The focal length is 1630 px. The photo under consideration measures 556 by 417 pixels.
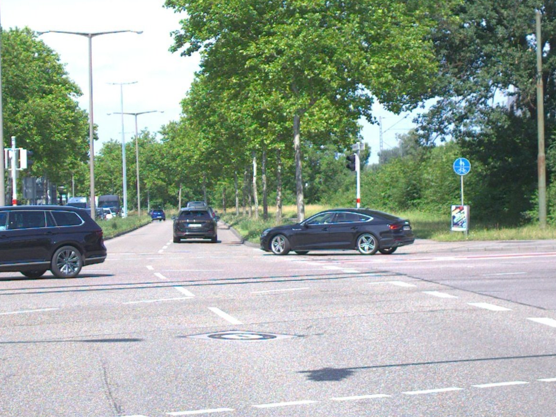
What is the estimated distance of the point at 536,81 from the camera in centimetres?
6337

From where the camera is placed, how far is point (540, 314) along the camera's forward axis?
2004 centimetres

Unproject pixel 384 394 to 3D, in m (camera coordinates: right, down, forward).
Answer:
(0.79, 1.38, 12.20)

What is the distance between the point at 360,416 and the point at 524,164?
57.1m

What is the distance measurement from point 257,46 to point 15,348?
149 ft

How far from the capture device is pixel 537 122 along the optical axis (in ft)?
224

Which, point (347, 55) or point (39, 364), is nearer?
point (39, 364)

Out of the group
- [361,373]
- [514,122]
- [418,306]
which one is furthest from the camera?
[514,122]

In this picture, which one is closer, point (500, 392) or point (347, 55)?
point (500, 392)

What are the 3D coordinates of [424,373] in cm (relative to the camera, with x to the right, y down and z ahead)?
(121, 136, 1357)

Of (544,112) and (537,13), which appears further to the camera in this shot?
(544,112)

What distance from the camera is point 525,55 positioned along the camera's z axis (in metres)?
63.4

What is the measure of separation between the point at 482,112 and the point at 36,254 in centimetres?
3819

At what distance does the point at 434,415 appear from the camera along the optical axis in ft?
36.1

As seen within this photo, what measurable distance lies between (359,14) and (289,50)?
9.04 feet

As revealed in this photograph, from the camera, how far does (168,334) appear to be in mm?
17337

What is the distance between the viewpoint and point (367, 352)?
15.4m

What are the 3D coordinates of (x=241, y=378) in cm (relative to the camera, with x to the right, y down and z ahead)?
(-30, 137, 1317)

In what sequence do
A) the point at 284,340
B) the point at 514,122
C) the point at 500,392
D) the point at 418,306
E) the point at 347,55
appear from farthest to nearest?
the point at 514,122 > the point at 347,55 > the point at 418,306 > the point at 284,340 > the point at 500,392

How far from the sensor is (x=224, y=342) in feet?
53.7

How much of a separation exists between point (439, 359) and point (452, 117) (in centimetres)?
5166

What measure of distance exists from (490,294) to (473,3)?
36101mm

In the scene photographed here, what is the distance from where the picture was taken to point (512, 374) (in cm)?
1343
